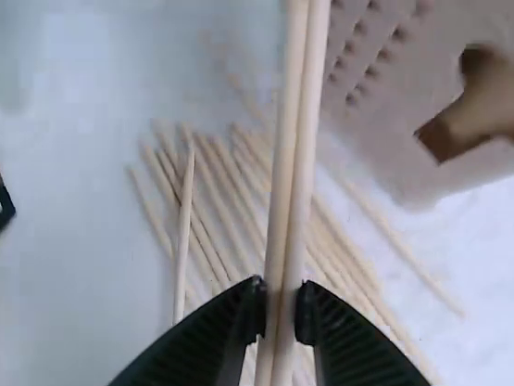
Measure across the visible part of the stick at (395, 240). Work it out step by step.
Real size ≈ 12.2 cm
Opposite edges: (344, 180), (460, 317)
Size in the image = √((460 − 344)² + (317 − 180)²) = 180 px
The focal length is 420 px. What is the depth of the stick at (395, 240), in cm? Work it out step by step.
Distance = focal length × real size / size in the image = 420 × 12.2 / 180 = 28.5 cm
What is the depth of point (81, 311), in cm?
22.7
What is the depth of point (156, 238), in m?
0.242
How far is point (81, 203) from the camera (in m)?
0.233
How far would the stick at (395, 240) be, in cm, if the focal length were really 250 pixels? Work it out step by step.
Distance = focal length × real size / size in the image = 250 × 12.2 / 180 = 16.9 cm
